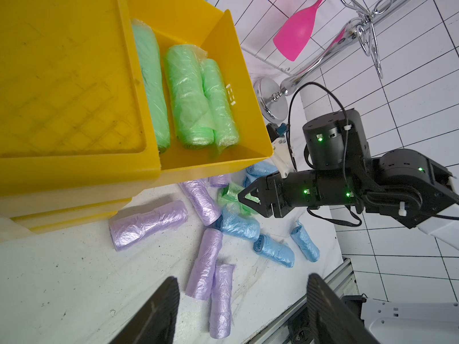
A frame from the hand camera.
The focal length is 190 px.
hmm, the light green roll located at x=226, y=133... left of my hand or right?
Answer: left
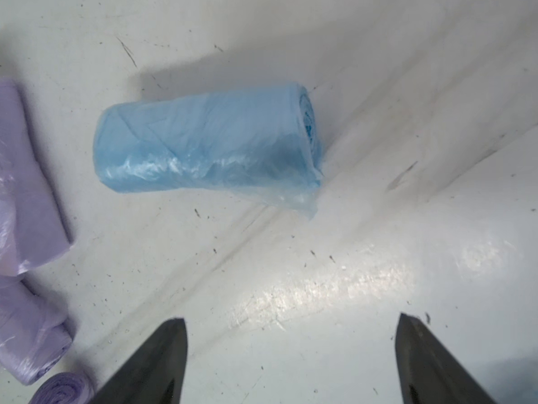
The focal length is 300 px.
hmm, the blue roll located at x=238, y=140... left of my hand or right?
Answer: left
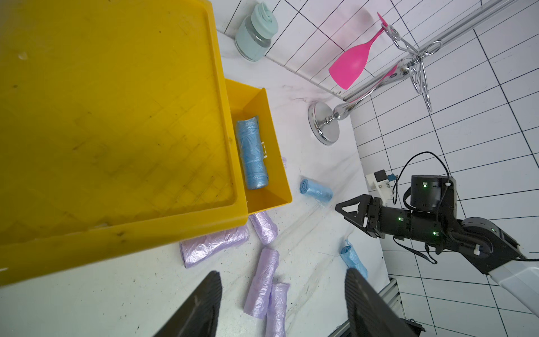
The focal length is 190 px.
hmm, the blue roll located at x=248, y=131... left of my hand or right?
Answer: left
